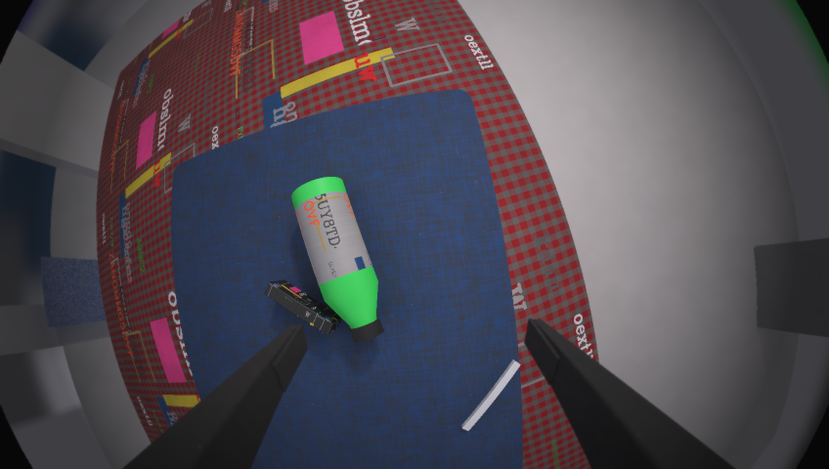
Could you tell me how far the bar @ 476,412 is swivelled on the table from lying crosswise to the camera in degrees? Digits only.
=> 57
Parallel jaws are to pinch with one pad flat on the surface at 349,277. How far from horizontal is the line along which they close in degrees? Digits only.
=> 68
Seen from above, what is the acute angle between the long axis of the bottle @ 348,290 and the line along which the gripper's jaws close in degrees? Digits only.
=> 70
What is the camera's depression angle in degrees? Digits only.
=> 84
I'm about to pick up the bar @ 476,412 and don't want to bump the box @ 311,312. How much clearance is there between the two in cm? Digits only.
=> 17.1
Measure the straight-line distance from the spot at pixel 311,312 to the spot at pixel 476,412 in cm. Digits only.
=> 19.9
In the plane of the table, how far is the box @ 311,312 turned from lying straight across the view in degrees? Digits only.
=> 27
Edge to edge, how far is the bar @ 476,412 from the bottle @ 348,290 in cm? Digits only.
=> 13.2
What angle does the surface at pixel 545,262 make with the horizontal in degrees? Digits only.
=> 0
